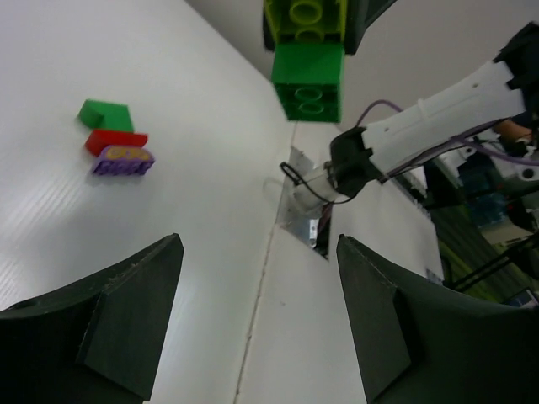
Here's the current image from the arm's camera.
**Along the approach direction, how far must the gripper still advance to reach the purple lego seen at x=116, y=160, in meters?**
0.187 m in the pointing direction.

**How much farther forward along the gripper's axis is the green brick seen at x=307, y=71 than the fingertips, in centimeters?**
About 6.0 cm, forward only.

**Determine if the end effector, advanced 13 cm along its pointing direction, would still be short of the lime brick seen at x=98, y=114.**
yep

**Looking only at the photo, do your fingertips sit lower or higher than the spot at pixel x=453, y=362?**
The fingertips are higher in the photo.

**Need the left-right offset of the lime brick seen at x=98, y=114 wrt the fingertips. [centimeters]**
Estimate: 18.8 cm left.

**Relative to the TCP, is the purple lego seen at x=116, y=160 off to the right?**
nope

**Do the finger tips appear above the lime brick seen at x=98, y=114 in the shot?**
Nope.

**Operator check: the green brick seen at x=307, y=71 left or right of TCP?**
Looks like right.

